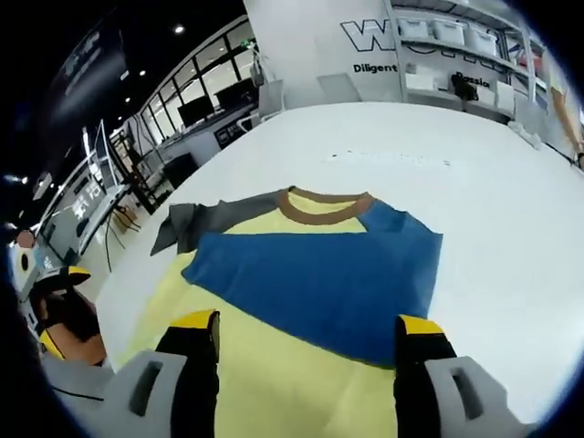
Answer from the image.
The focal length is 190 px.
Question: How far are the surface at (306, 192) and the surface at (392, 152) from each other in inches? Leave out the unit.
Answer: 8.0

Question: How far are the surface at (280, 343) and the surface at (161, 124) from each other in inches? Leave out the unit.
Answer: 246.0

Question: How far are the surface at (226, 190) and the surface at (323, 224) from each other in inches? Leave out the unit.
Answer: 10.0

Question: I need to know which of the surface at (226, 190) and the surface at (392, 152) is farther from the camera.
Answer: surface at (226, 190)

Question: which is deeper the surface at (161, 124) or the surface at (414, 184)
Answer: surface at (161, 124)

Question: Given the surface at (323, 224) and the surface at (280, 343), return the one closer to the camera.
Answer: surface at (280, 343)

